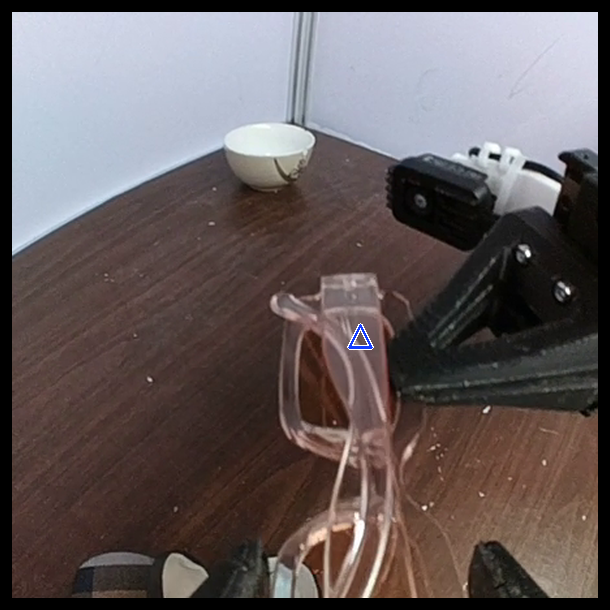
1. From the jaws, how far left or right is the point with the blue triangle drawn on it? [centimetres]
0.3 to the left
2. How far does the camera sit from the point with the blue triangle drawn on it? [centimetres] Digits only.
13.3
